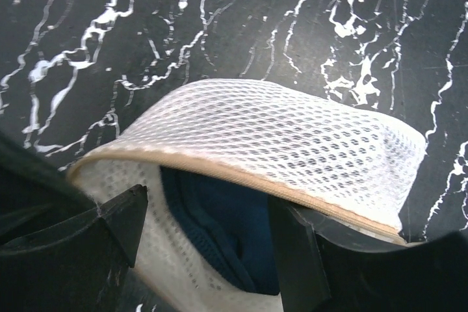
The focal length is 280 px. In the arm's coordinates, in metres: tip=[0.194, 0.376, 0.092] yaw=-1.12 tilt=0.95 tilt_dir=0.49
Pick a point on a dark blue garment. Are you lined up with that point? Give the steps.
Dark blue garment: pixel (218, 209)
Where the gripper would land if lowered vertically: (212, 189)
Error right in the picture ≈ 0.004 m
Error up in the picture ≈ -0.015 m
Picture right, in the arm's axes = (cos(yaw), sin(yaw)) = (cos(-1.12), sin(-1.12)) = (0.436, -0.900)
Picture up, in the arm's axes = (-sin(yaw), cos(yaw)) = (0.900, 0.436)
Move = error right × picture right + error up × picture up = 0.004 × (0.436, -0.900) + (-0.015) × (0.900, 0.436) = (-0.012, -0.010) m
New position = tip + move = (0.194, 0.376) + (-0.012, -0.010) = (0.182, 0.366) m
Distance to move = √((-0.012)² + (-0.010)²) = 0.016 m
Lined up (within 0.02 m)? 0.016 < 0.02, so yes
